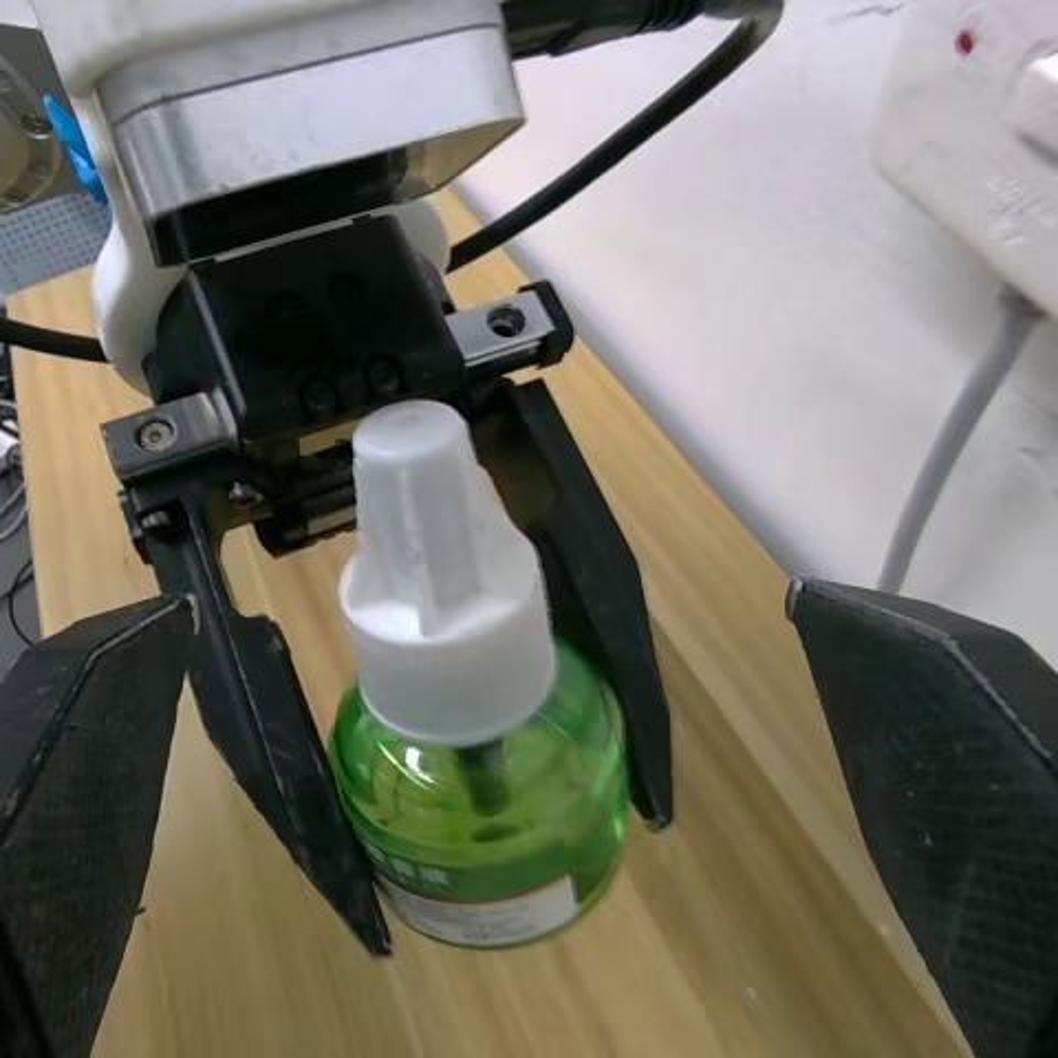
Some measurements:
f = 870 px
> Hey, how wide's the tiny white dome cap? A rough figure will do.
A gripper closing on the tiny white dome cap needs an opening of about 25 millimeters.
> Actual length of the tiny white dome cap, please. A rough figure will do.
Judging from the image, the tiny white dome cap is about 42 millimeters long.
